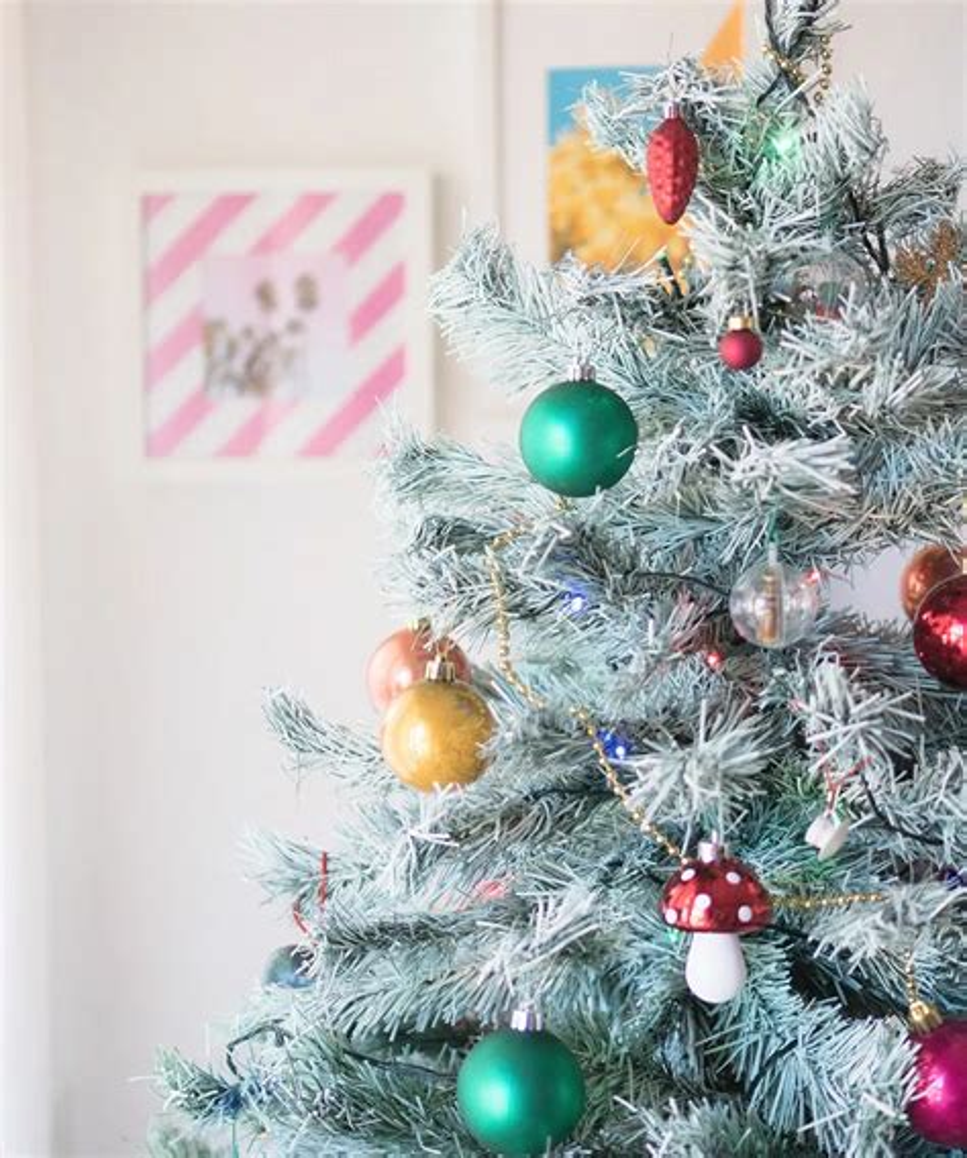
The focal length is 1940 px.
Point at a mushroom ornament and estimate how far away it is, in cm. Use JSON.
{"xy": [715, 918], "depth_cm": 100.2}
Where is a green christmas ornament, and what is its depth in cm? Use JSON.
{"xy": [521, 1089], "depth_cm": 101.8}
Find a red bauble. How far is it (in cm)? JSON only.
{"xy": [672, 166], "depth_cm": 106.8}
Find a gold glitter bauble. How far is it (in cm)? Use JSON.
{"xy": [437, 734], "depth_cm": 109.6}
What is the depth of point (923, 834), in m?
1.078
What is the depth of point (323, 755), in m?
1.272
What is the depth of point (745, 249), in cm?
106.0
